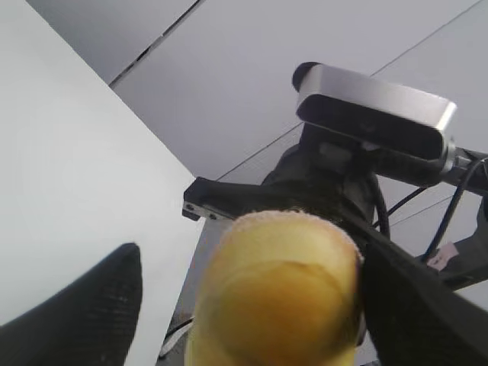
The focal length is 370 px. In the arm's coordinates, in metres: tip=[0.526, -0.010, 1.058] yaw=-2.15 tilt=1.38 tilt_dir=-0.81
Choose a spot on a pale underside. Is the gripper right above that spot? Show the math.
Pale underside: at (278, 293)
Where the gripper would land: (251, 269)
Offset right in the picture ≈ -0.002 m
Offset up in the picture ≈ -0.013 m
Picture right, in the arm's axes = (cos(yaw), sin(yaw)) = (cos(-2.15), sin(-2.15)) = (-0.547, -0.837)
Picture up, in the arm's axes = (-sin(yaw), cos(yaw)) = (0.837, -0.547)
Move = offset right * picture right + offset up * picture up = -0.002 * (-0.547, -0.837) + (-0.013) * (0.837, -0.547) = (-0.010, 0.009) m
New position = tip + move = (0.526, -0.010) + (-0.010, 0.009) = (0.516, -0.001) m
Length of the move = sqrt((-0.010)^2 + 0.009^2) = 0.013 m
Lined up (within 0.02 m)? 0.013 < 0.02, so yes
